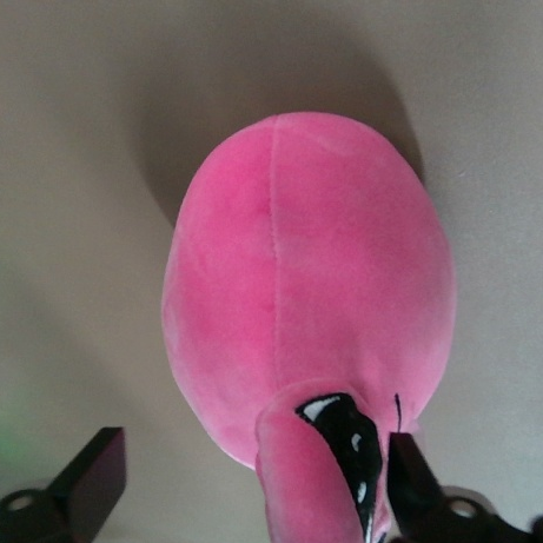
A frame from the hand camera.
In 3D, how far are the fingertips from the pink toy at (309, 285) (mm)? The gap is 66 mm.
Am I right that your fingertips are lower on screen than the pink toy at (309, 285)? Yes.
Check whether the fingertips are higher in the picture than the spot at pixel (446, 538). Yes.
